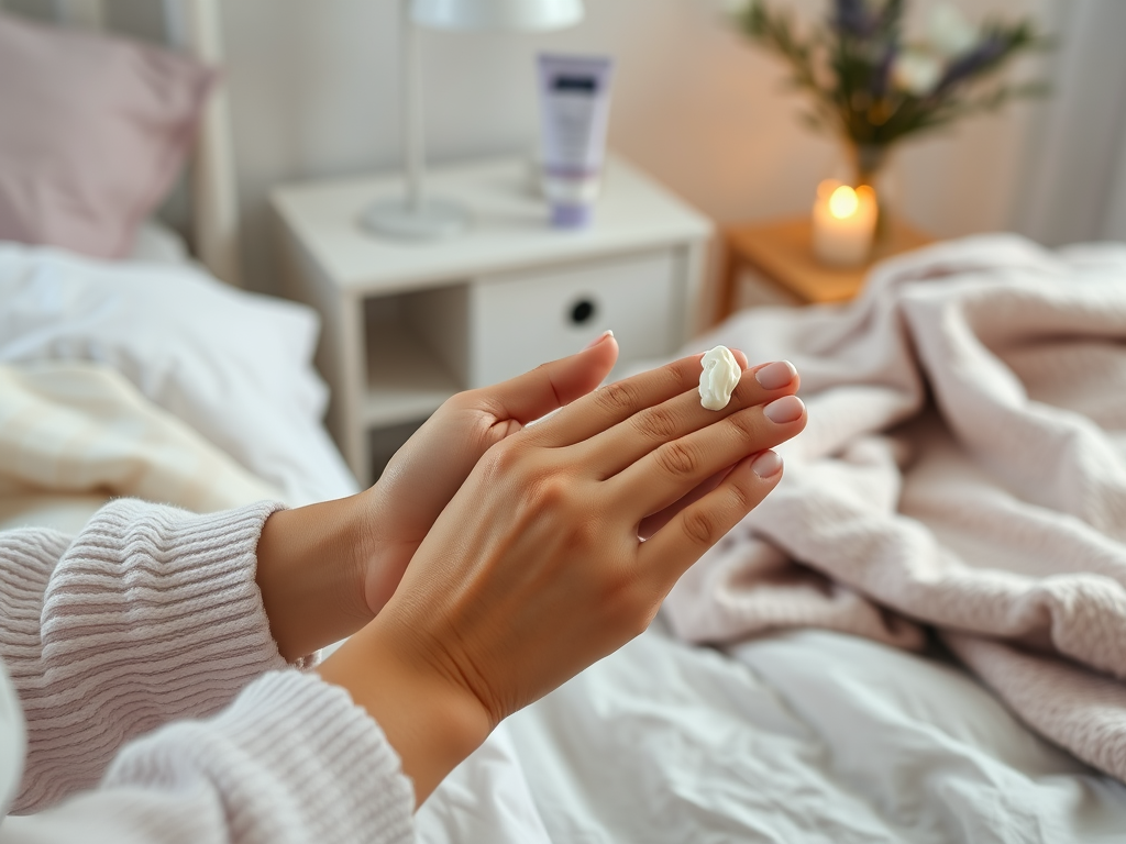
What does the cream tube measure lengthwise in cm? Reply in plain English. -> Looks like 16 centimeters.
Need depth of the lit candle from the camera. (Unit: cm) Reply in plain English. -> About 176 centimeters from the camera.
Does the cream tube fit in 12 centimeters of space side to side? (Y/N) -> Y
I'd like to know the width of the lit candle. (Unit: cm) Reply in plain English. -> I'd estimate 6 centimeters.
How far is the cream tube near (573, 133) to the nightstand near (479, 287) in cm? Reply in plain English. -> About 17 centimeters.
